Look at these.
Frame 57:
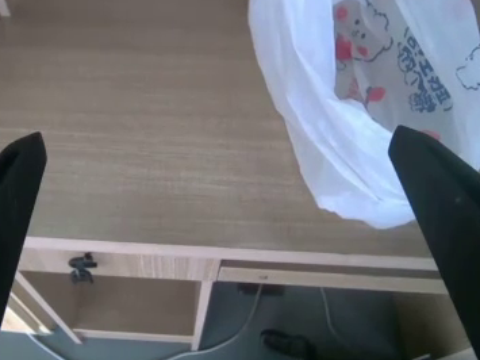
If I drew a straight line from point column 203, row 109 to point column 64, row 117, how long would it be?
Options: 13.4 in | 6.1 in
6.1 in
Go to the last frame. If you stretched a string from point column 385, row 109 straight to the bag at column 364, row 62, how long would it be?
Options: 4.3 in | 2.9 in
2.9 in
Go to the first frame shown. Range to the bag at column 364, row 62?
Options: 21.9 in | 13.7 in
21.9 in
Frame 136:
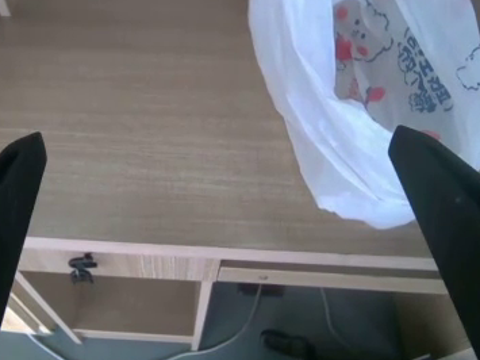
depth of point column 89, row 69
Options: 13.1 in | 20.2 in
20.2 in
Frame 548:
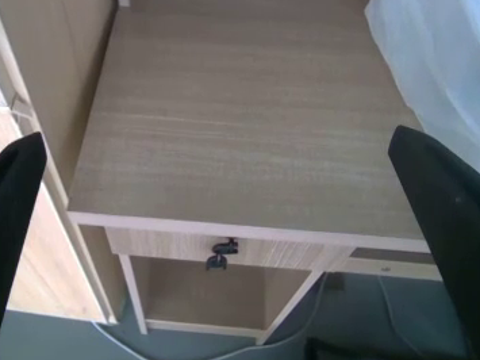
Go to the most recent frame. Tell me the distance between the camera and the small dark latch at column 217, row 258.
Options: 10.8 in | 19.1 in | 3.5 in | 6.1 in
19.1 in
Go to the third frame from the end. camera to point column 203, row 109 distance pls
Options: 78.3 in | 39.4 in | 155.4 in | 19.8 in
19.8 in
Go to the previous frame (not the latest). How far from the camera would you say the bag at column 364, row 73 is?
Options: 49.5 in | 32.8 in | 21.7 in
21.7 in
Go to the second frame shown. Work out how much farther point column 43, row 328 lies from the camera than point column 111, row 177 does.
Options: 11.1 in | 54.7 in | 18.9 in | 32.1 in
18.9 in
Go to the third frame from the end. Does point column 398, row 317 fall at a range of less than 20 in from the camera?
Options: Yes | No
No
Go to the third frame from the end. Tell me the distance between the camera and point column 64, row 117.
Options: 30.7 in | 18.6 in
18.6 in
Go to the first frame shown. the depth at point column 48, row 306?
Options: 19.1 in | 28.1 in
28.1 in
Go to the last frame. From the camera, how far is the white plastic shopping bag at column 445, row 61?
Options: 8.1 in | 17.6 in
17.6 in
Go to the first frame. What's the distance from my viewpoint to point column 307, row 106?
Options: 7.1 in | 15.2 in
15.2 in
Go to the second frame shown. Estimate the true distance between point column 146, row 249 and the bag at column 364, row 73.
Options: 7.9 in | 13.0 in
13.0 in
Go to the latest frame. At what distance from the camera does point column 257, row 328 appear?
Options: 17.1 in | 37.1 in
37.1 in
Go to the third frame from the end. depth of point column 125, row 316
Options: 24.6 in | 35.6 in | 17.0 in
35.6 in
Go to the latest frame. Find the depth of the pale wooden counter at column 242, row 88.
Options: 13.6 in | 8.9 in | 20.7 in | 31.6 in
20.7 in
